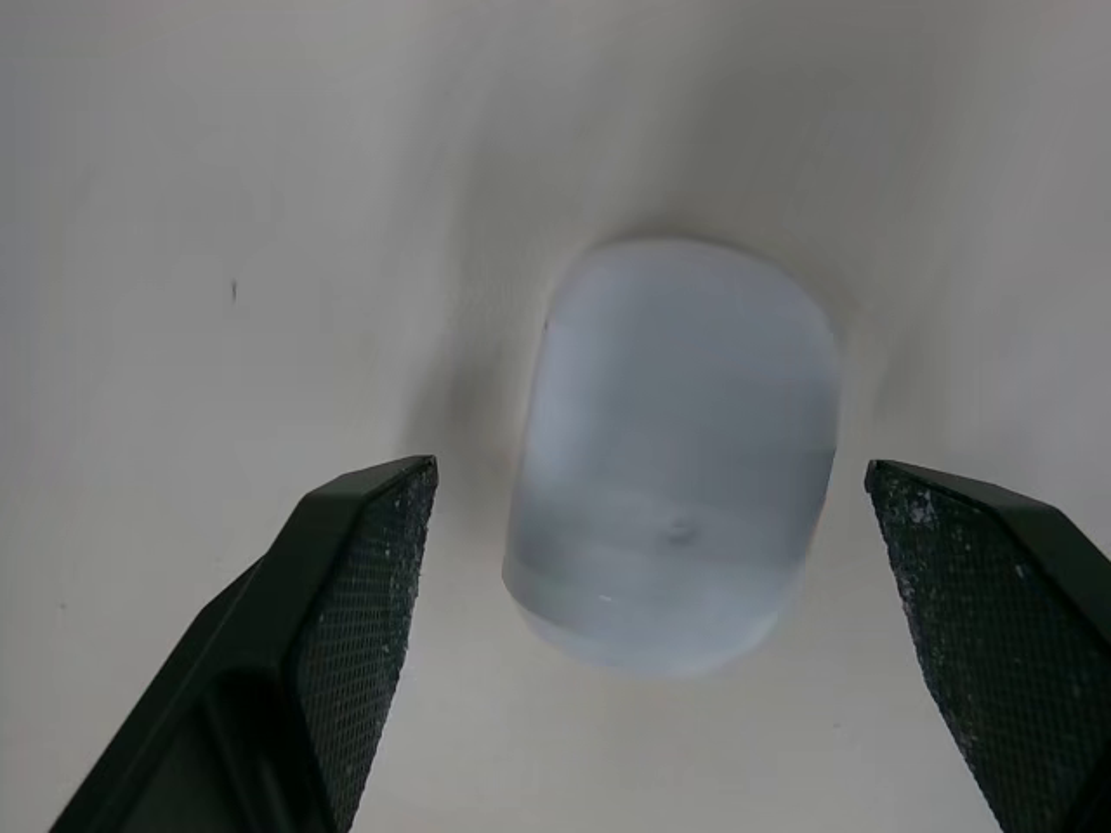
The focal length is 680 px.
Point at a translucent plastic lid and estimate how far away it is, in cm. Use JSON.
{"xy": [676, 455], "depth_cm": 8.6}
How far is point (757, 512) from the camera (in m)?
0.088
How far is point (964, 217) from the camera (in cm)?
9.8
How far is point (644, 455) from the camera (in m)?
0.086
